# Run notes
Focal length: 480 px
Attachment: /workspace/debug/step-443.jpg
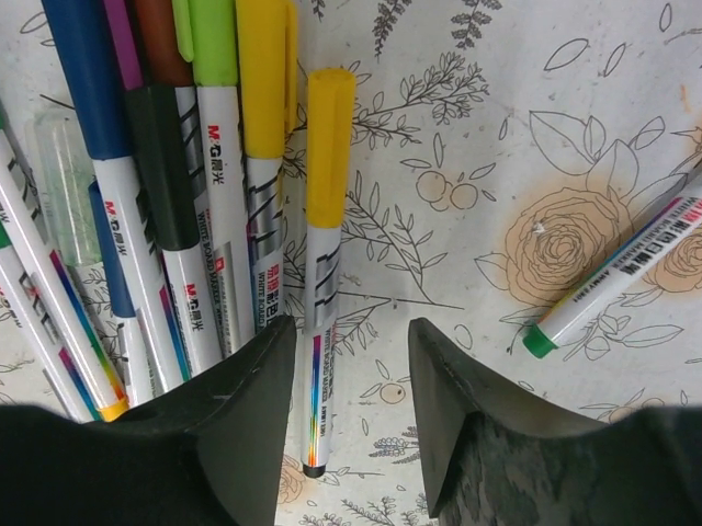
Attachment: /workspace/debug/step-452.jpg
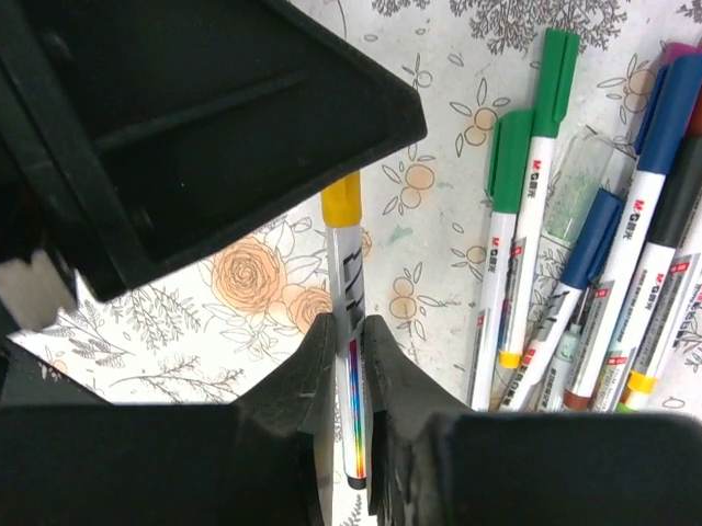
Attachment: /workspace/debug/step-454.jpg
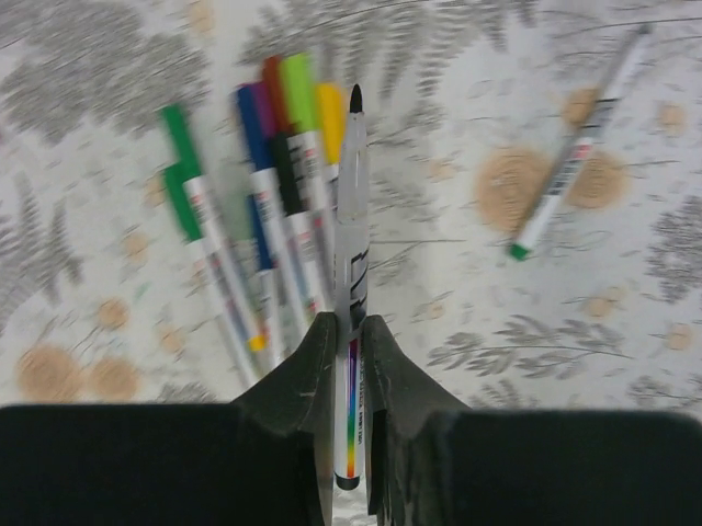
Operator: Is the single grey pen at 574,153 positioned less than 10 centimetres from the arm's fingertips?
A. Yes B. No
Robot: B
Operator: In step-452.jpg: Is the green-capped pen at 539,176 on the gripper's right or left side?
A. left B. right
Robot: B
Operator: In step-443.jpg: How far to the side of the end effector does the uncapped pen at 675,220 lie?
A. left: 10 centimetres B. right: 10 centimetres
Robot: B
